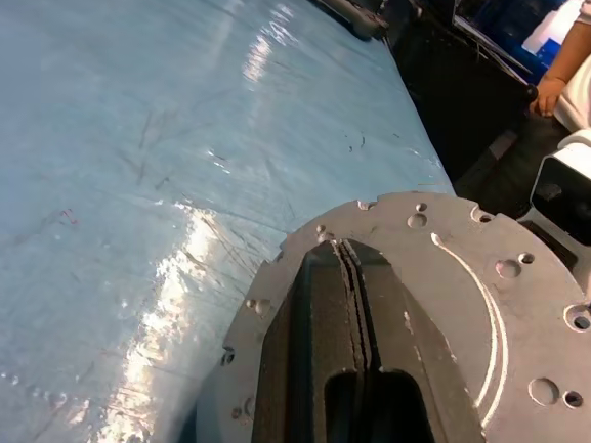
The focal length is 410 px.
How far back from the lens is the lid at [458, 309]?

10 cm.

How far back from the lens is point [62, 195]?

17 cm.

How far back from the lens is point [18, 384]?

12 cm.

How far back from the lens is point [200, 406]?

13 cm.

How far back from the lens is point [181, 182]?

21 cm.

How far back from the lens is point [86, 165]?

19 cm.

